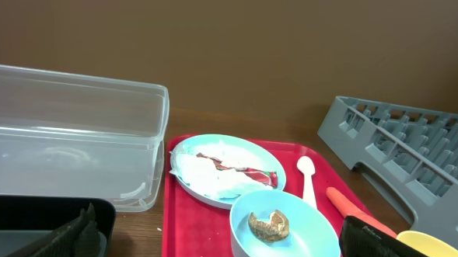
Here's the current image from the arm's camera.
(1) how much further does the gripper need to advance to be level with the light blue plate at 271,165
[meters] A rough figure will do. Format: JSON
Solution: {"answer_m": 0.30}
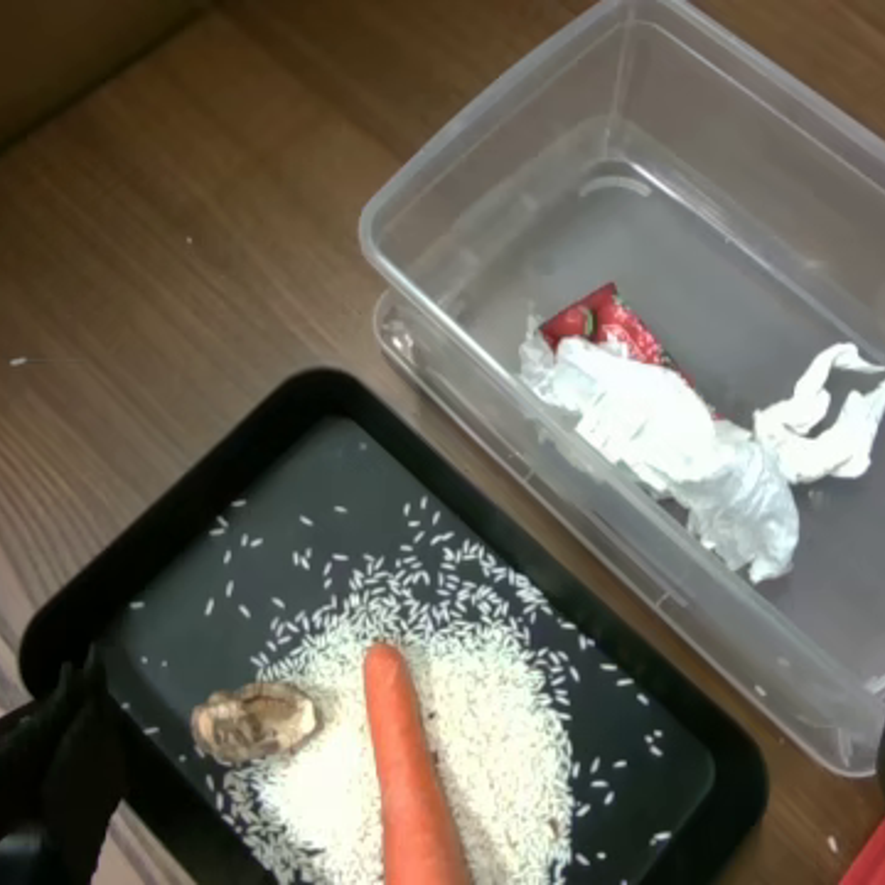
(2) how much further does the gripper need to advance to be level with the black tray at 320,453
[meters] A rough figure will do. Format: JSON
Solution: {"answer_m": 0.28}
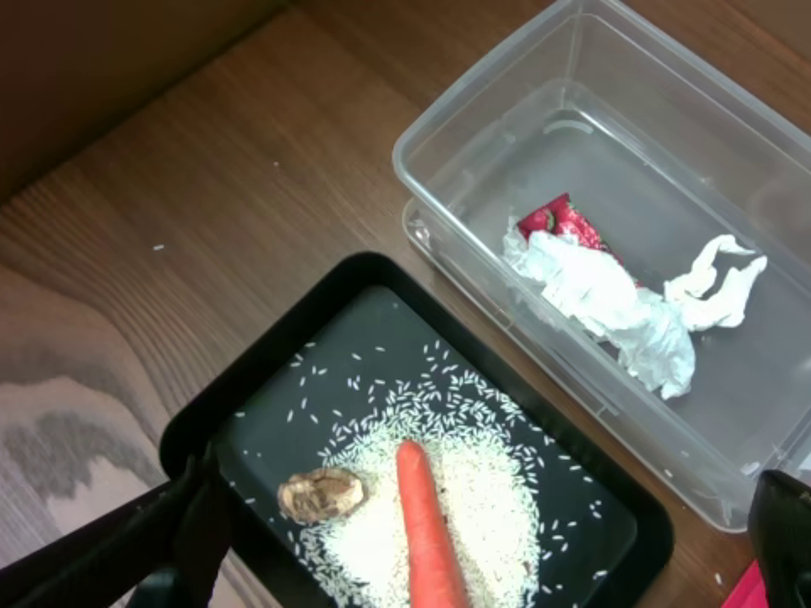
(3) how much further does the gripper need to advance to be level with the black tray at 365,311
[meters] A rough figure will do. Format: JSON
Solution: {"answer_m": 0.28}
